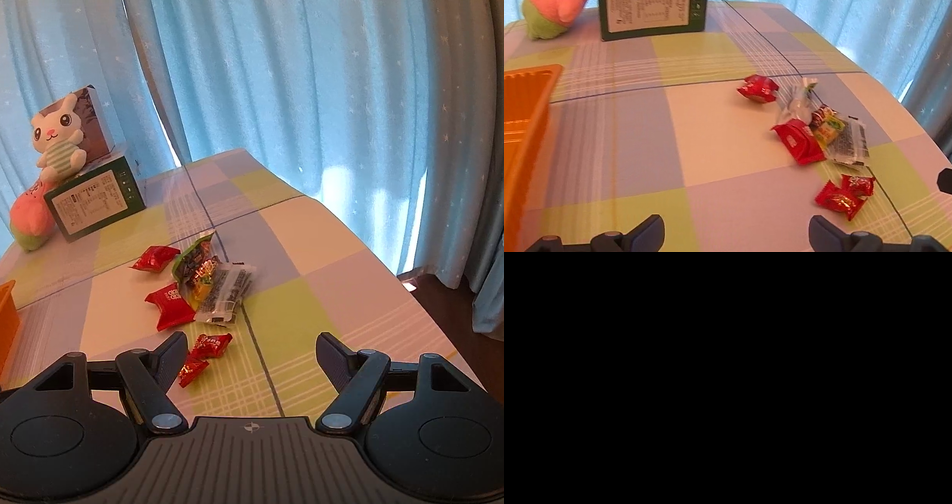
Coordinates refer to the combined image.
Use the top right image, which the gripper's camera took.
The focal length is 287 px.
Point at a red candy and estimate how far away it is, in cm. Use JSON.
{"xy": [758, 87], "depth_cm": 36.8}
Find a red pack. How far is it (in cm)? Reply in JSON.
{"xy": [798, 140], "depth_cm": 32.1}
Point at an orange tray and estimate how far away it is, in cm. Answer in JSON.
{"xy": [536, 122], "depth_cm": 22.2}
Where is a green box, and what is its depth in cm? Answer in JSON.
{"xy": [651, 5], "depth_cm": 45.8}
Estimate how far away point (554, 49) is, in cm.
43.7
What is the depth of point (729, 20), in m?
0.599
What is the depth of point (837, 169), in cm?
32.4
